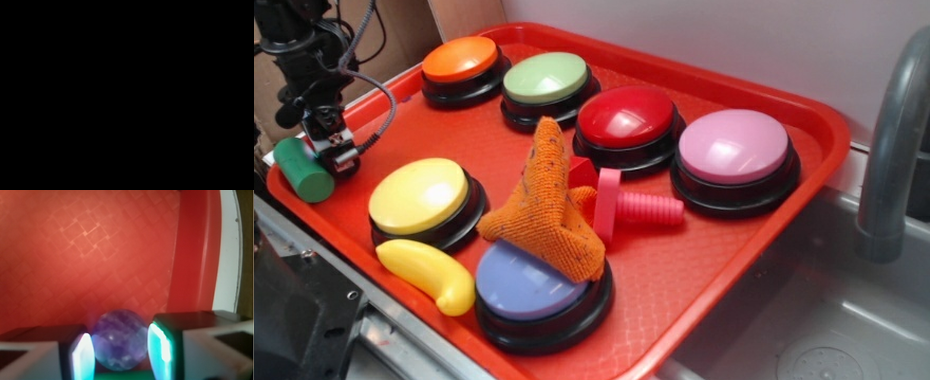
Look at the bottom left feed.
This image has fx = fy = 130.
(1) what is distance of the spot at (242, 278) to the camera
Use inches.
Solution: Roughly 4.1 inches from the viewpoint.
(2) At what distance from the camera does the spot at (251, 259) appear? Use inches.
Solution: It's 3.9 inches away.
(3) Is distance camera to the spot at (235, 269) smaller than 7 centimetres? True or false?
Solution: False.
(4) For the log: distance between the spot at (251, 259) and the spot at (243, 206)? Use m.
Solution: Estimated: 0.047 metres.
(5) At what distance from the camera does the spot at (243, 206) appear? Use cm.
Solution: Looks like 9.7 centimetres.
